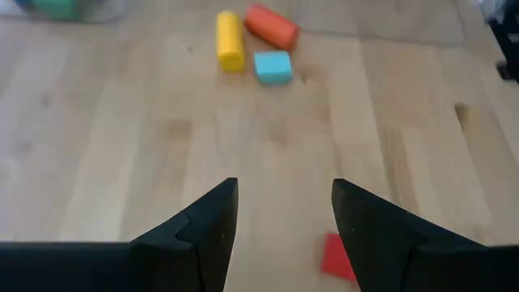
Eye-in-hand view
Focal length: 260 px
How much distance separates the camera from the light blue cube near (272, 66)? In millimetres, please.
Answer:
about 272 millimetres
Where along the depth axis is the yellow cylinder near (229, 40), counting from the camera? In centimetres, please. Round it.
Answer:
about 27 centimetres
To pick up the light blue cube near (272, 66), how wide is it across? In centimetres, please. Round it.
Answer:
about 4 centimetres
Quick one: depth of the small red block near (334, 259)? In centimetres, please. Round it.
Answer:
about 20 centimetres
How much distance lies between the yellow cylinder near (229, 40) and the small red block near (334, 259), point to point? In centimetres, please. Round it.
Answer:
about 23 centimetres
